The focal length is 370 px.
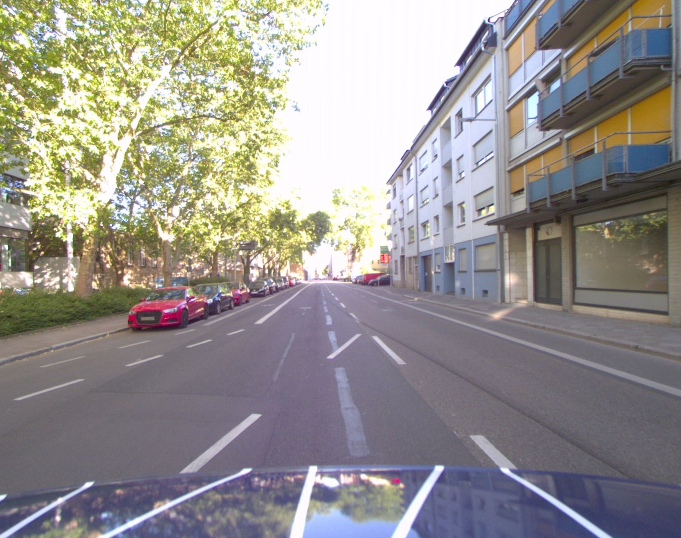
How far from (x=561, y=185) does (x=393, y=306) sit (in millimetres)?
10157

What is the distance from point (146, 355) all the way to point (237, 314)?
29.8ft

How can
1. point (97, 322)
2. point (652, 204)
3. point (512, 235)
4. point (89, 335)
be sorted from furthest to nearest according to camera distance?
point (512, 235) → point (97, 322) → point (89, 335) → point (652, 204)

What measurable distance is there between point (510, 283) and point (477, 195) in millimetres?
5780

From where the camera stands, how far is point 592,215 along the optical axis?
12.5 metres

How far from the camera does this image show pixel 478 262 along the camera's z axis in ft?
69.8

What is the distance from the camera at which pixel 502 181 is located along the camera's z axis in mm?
18166

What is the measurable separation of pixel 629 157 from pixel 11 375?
1463 centimetres

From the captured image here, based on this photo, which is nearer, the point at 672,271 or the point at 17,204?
the point at 672,271

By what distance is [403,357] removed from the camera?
7.57m

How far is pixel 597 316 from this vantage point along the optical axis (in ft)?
40.3

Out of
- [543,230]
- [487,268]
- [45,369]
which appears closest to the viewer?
[45,369]

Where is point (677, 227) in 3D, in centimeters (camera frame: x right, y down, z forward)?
(808, -99, 966)

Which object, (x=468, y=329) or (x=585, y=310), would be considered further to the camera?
(x=585, y=310)

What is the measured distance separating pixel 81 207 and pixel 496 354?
13.9 meters

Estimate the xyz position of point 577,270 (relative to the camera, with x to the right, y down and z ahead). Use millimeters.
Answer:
(7973, 74, 13280)

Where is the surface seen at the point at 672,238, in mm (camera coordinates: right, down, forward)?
(8064, -714, 9770)

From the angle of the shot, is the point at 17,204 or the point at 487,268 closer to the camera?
the point at 487,268

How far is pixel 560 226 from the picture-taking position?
14.2m

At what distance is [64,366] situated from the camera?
24.7 feet

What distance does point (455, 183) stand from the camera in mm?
24195

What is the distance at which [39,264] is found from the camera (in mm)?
34848

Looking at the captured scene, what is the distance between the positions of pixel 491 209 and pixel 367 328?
44.6 ft
